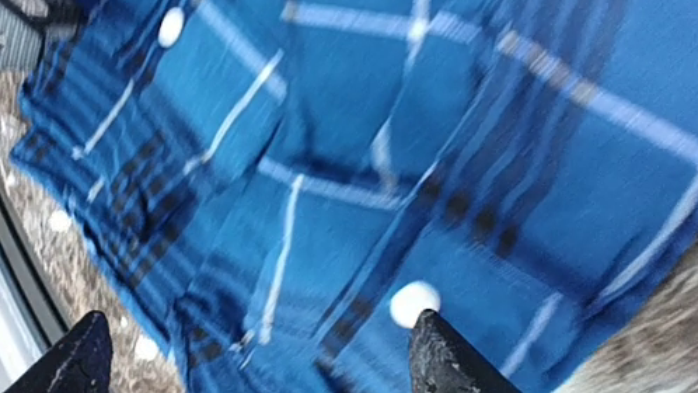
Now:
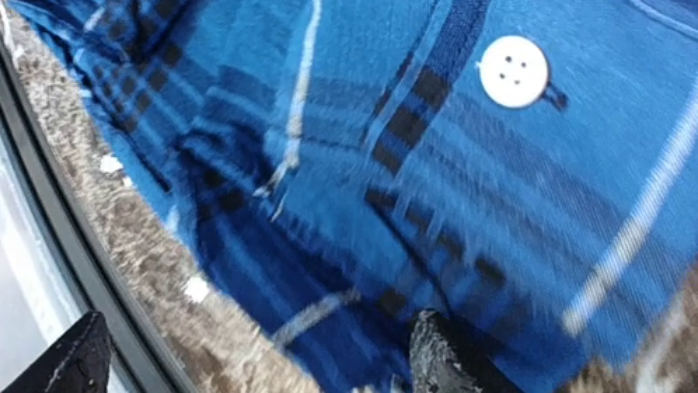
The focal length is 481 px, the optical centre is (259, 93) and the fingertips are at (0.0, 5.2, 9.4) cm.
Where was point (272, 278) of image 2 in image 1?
out of view
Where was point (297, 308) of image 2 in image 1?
out of view
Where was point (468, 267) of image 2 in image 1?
out of view
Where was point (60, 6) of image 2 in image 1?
[60, 171]
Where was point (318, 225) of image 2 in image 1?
[274, 373]
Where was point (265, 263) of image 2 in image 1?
out of view
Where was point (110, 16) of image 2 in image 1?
[122, 206]
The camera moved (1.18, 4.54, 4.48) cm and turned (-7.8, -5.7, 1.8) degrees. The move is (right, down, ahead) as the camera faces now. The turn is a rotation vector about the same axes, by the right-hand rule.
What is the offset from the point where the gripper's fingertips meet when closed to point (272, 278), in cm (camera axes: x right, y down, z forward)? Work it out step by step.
Match in image 1: out of view, so can't triangulate
Depth ~ 10.8 cm
Right of the camera ~ 0.3 cm
Down from the camera ~ 4.4 cm
From the fingertips = (right, down, depth) - fingertips = (0.3, 4.4, 10.8) - (0.0, 5.2, 9.4) = (0.3, -0.8, 1.4) cm
Would the fingertips close on that exact spot? no
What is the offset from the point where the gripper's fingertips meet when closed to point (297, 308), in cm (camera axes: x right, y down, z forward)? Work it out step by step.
Match in image 1: out of view, so can't triangulate
Depth ~ 10.3 cm
Right of the camera ~ 0.9 cm
Down from the camera ~ 4.9 cm
From the fingertips = (right, down, depth) - fingertips = (0.9, 4.9, 10.3) - (0.0, 5.2, 9.4) = (0.9, -0.3, 0.9) cm
Would the fingertips close on that exact spot? maybe
